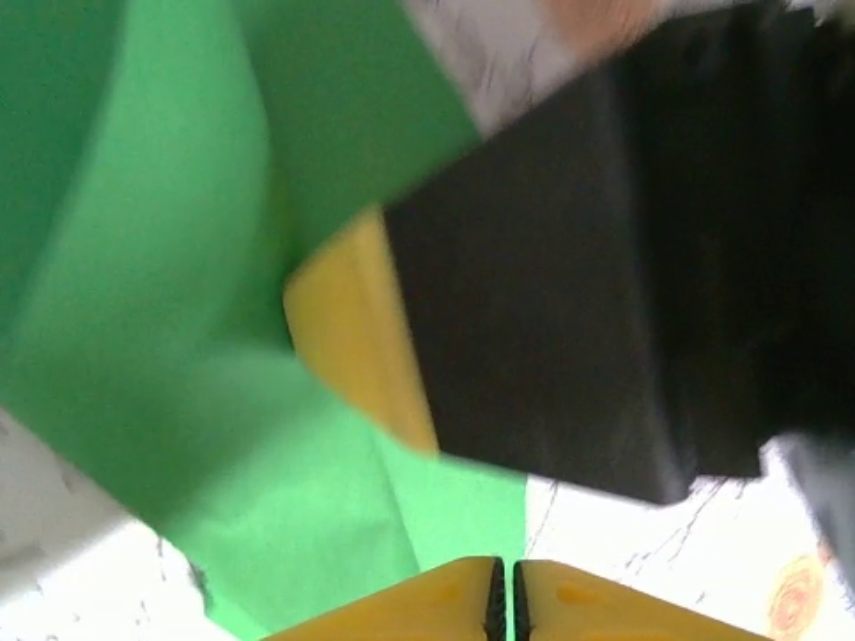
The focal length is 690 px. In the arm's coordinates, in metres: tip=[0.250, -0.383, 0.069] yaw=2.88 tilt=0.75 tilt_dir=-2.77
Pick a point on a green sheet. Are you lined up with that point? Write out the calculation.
Green sheet: at (169, 96)
Spot straight below the gripper: (354, 510)
Offset right in the image ≈ -0.032 m
Offset up in the image ≈ 0.074 m
Image right, in the arm's axes = (cos(yaw), sin(yaw)) = (cos(2.88), sin(2.88)) = (-0.966, 0.259)
Image up, in the arm's axes = (-sin(yaw), cos(yaw)) = (-0.259, -0.966)
Move = offset right × image right + offset up × image up = -0.032 × (-0.966, 0.259) + 0.074 × (-0.259, -0.966) = (0.012, -0.080) m
Target = tip + move = (0.250, -0.383) + (0.012, -0.080) = (0.262, -0.463) m
Length of the move = √(0.012² + (-0.080)²) = 0.081 m
Lined up (within 0.02 m)? 0.081 ≥ 0.02, so no
